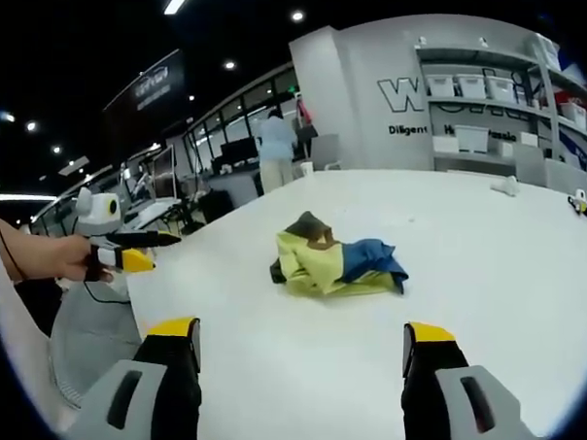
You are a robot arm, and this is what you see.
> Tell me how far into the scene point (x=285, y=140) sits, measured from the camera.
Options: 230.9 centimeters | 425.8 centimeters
230.9 centimeters
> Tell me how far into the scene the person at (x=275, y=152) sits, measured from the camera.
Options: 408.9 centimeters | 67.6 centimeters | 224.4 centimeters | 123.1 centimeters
224.4 centimeters
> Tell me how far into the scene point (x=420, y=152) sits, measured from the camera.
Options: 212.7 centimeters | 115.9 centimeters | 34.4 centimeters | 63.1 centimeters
212.7 centimeters
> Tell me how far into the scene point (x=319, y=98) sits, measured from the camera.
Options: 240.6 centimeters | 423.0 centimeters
240.6 centimeters
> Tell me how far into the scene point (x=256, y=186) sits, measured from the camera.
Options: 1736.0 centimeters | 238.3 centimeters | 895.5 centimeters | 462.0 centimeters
238.3 centimeters
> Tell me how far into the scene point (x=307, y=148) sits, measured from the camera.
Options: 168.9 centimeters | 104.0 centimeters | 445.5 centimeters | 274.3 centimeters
274.3 centimeters
